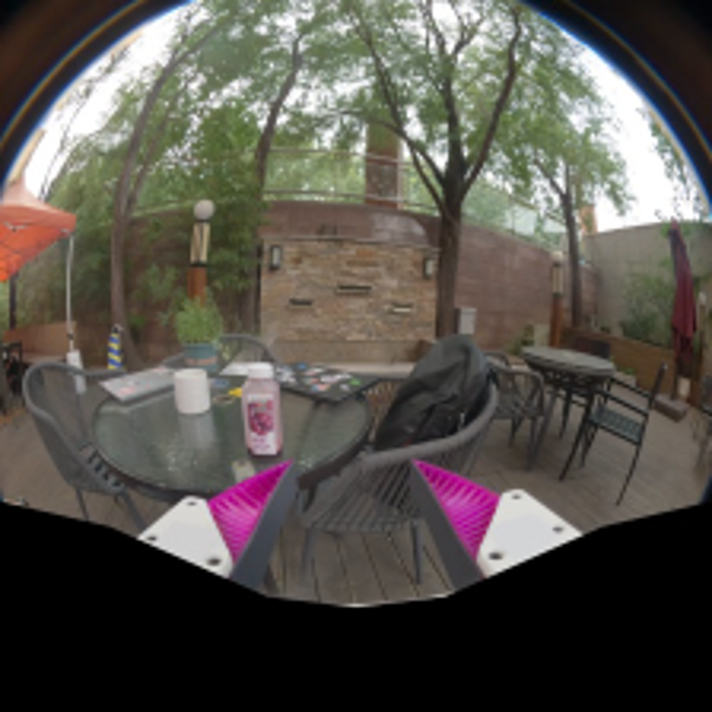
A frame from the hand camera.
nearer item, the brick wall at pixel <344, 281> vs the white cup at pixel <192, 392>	white cup
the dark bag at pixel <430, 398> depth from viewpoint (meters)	0.71
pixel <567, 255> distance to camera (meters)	4.05
